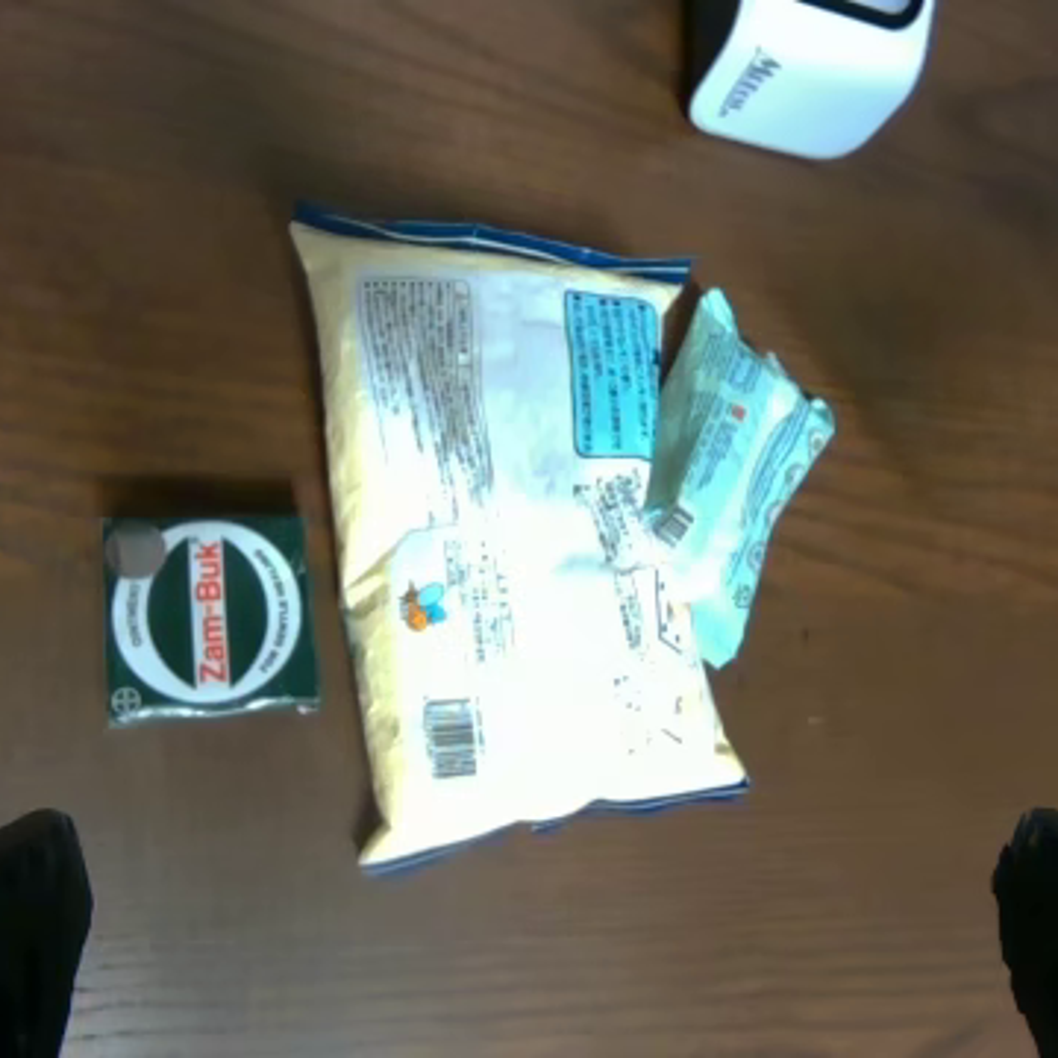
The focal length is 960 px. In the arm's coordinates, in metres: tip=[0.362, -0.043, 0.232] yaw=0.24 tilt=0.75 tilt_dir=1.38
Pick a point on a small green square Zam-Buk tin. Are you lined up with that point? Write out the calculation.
Small green square Zam-Buk tin: at (210, 577)
Where the gripper would land, going straight down: (266, 771)
Offset right in the picture ≈ -0.024 m
Offset up in the picture ≈ 0.058 m
Picture right, in the arm's axes = (cos(yaw), sin(yaw)) = (cos(0.24), sin(0.24)) = (0.971, 0.238)
Picture up, in the arm's axes = (-sin(yaw), cos(yaw)) = (-0.238, 0.971)
Move = offset right · picture right + offset up · picture up = -0.024 · (0.971, 0.238) + 0.058 · (-0.238, 0.971) = (-0.037, 0.051) m
New position = tip + move = (0.362, -0.043) + (-0.037, 0.051) = (0.325, 0.008) m
Length of the move = √((-0.037)² + 0.051²) = 0.063 m
Lined up (within 0.02 m)? 0.063 ≥ 0.02, so no
